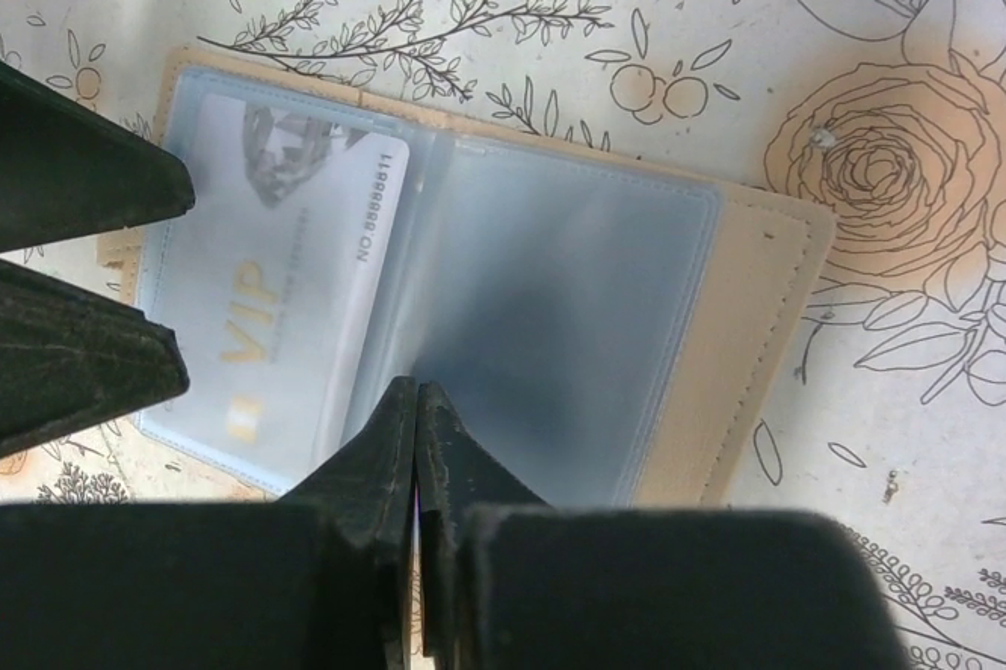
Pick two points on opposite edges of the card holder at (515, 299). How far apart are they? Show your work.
True span ~ 13.1 cm
Edge pixels: (142, 257), (668, 377)
Span in pixels = sqrt((668 - 142)**2 + (377 - 257)**2) = 540 px
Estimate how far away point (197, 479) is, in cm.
18.6
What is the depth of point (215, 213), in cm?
16.1
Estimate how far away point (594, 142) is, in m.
0.14
